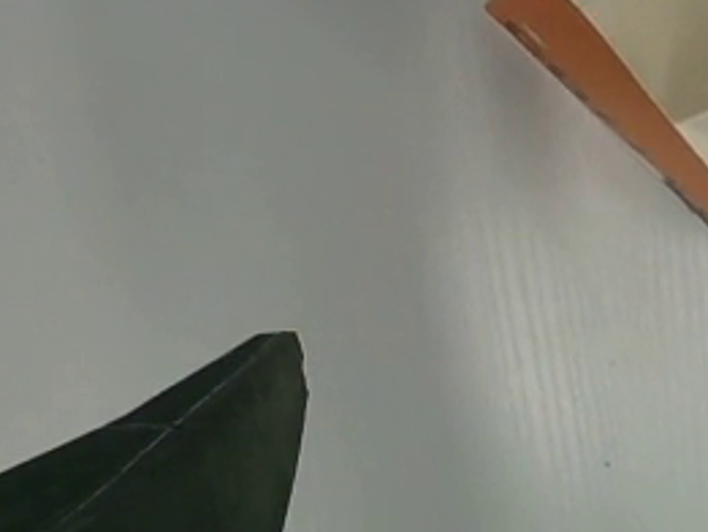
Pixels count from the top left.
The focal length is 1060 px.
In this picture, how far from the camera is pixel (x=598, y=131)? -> Roughly 35.4 cm.
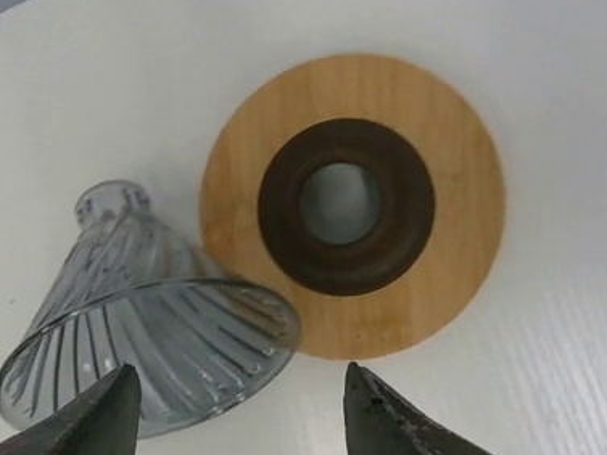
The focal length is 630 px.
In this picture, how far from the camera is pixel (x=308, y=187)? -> Roughly 26.0 cm.
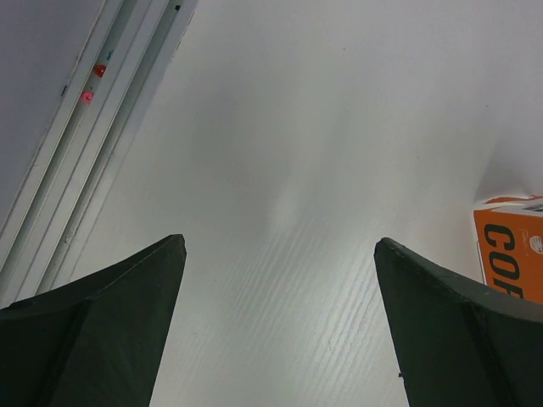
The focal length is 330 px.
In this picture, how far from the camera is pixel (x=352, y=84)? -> Roughly 21.8 cm.
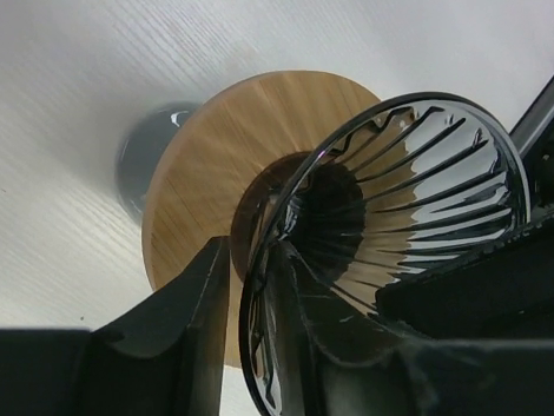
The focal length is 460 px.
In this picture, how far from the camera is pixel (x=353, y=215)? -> Roughly 18.7 cm.
